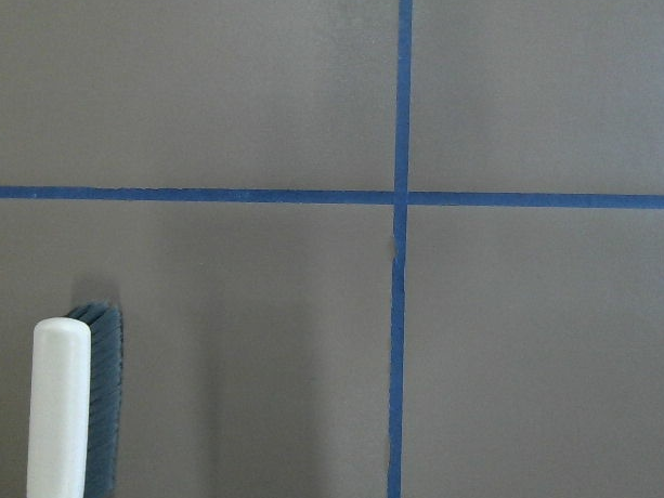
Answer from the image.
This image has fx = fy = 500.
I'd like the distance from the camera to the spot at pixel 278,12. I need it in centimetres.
38.2 cm.
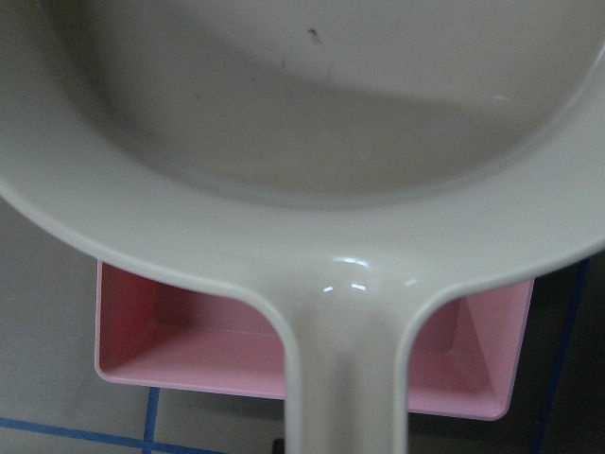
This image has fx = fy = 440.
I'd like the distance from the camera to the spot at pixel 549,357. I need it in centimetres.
44.1 cm.
